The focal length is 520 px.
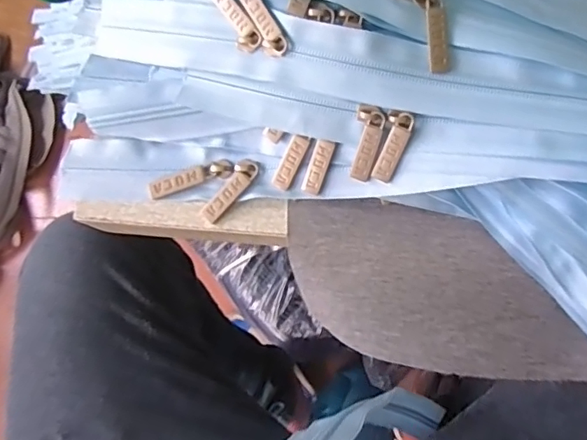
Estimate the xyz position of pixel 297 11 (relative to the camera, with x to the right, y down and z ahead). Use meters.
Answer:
(0.002, -0.100, 0.241)

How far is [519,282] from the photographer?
259mm

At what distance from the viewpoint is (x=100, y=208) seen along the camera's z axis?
29.3 centimetres

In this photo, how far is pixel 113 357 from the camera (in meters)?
0.471

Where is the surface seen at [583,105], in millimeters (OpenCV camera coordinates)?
(130, -51, 215)

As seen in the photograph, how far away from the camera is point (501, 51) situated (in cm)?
22.5

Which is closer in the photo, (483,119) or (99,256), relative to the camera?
(483,119)

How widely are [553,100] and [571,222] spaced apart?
0.058 m

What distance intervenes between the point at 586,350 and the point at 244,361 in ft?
1.675

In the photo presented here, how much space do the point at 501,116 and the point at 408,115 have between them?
0.043 metres

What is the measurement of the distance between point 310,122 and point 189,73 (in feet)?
0.229

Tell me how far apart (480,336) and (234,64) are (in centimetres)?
18.7

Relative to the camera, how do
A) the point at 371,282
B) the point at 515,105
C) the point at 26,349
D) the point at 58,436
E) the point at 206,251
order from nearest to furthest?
1. the point at 515,105
2. the point at 371,282
3. the point at 58,436
4. the point at 26,349
5. the point at 206,251

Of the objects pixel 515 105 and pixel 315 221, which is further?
pixel 315 221

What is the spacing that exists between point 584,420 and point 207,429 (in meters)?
0.292

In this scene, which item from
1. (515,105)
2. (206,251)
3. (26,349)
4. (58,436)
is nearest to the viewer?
(515,105)

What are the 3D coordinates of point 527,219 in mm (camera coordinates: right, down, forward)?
(112, -1, 239)

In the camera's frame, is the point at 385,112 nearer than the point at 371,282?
Yes

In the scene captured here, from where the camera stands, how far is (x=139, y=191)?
0.290 metres

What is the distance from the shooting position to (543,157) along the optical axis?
0.718ft

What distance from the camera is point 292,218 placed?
0.908 ft

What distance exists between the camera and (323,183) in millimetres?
268

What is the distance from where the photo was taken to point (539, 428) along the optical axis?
1.386ft
